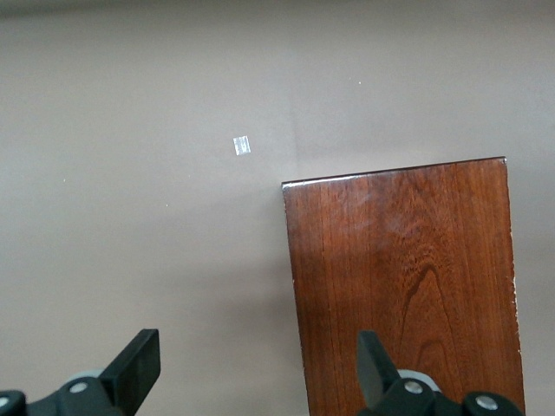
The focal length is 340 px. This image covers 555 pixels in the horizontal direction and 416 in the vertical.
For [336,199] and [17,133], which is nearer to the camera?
[336,199]

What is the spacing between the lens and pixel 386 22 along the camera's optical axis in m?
0.572

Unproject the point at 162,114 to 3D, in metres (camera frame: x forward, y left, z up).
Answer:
(0.576, 0.202, 0.167)

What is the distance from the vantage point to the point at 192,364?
60.2cm

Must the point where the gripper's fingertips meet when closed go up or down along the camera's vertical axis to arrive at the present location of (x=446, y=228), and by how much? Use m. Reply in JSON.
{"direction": "up", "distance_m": 0.043}

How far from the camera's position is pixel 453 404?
4.05 inches

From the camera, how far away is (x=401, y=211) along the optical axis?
380 mm

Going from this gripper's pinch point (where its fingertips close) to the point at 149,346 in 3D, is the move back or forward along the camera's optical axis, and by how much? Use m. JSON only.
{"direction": "back", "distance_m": 0.024}

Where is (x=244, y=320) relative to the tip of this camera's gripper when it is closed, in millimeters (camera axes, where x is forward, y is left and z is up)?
(434, 54, -131)

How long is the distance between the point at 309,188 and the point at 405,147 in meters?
0.292

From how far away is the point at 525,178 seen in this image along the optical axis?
591mm

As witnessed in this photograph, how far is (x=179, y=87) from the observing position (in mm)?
574

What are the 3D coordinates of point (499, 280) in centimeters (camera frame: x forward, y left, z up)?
(38.6, -25.5, -8.0)

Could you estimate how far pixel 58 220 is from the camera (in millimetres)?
584

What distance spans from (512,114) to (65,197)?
0.795 meters

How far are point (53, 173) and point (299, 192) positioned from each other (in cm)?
46.5

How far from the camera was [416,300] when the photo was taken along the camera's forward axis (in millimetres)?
387

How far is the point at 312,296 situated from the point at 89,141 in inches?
18.43

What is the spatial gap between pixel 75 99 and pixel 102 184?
0.498 feet

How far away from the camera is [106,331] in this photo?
23.49 inches

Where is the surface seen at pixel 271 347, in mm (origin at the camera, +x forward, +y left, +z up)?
(602, 15, -245)

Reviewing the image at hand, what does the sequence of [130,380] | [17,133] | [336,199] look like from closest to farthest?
1. [130,380]
2. [336,199]
3. [17,133]

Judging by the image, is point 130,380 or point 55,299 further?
point 55,299

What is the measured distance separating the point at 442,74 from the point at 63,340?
0.817m

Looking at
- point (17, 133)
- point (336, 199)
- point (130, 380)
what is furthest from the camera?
point (17, 133)

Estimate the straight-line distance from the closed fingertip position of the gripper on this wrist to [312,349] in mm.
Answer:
249

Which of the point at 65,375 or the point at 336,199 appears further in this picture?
the point at 65,375
